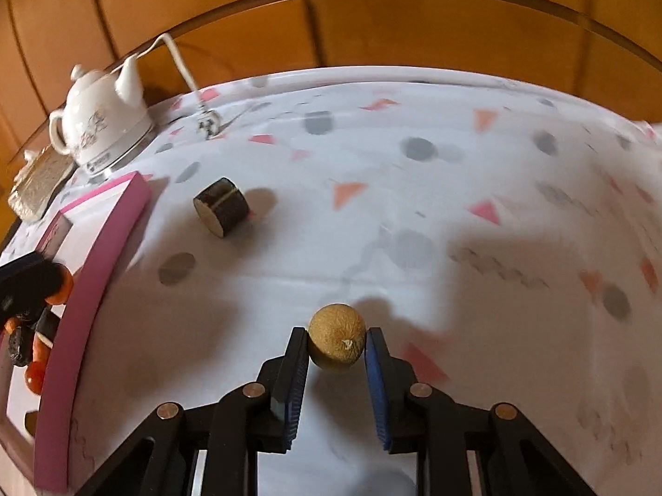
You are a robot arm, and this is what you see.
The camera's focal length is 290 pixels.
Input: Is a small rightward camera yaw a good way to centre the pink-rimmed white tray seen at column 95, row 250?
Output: No.
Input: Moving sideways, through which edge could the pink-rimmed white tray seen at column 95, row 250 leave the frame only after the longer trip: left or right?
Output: Right.
